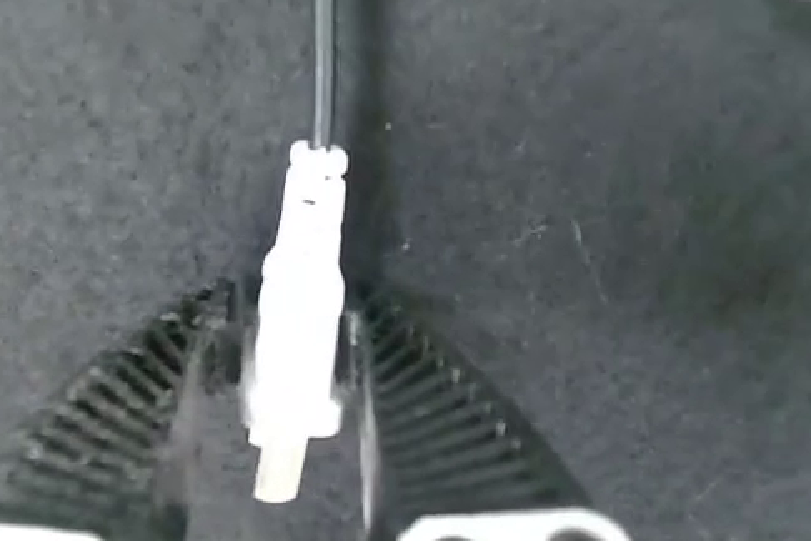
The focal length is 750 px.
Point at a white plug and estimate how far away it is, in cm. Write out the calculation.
Pixel: (292, 405)
Endpoints: (258, 321), (338, 323)
Size in pixels = √((338 - 258)² + (323 - 321)²) = 80 px
Actual size ≈ 1.2 cm
Distance = focal length × actual size / size in pixels = 750 × 1.2 / 80 = 11.2 cm
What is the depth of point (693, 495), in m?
0.135
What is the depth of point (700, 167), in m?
0.113
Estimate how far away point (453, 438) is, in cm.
9.3
